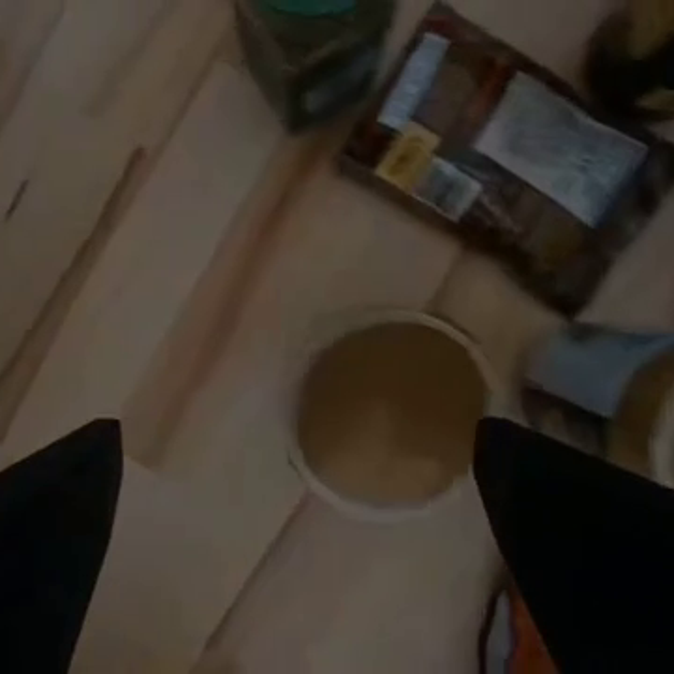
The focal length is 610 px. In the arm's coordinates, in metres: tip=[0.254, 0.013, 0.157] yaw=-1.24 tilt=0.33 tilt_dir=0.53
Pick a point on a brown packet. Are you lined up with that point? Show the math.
Brown packet: at (515, 158)
Going straight down, the gripper lands at: (296, 377)
Error right in the picture ≈ 0.088 m
Error up in the picture ≈ 0.091 m
Picture right, in the arm's axes = (cos(yaw), sin(yaw)) = (cos(-1.24), sin(-1.24)) = (0.325, -0.946)
Picture up, in the arm's axes = (-sin(yaw), cos(yaw)) = (0.946, 0.325)
Move = error right * picture right + error up * picture up = 0.088 * (0.325, -0.946) + 0.091 * (0.946, 0.325) = (0.115, -0.054) m
Target = tip + move = (0.254, 0.013) + (0.115, -0.054) = (0.369, -0.041) m
Length of the move = sqrt(0.115^2 + (-0.054)^2) = 0.127 m
Lined up (within 0.02 m)? 0.127 >= 0.02, so no
